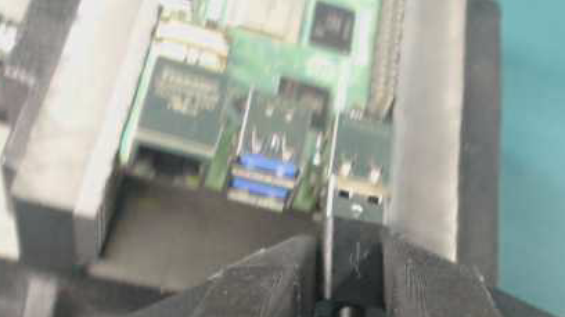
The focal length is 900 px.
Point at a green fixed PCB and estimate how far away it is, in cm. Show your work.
Position in the image: (272, 51)
Opposite edges: (155, 29), (393, 88)
Size in pixels = √((393 - 155)² + (88 - 29)²) = 245 px
Actual size ≈ 5.4 cm
Depth = focal length · actual size / size in pixels = 900 · 5.4 / 245 = 19.8 cm
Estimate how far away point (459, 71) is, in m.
0.220
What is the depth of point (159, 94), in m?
0.177
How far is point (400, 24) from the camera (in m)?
0.221
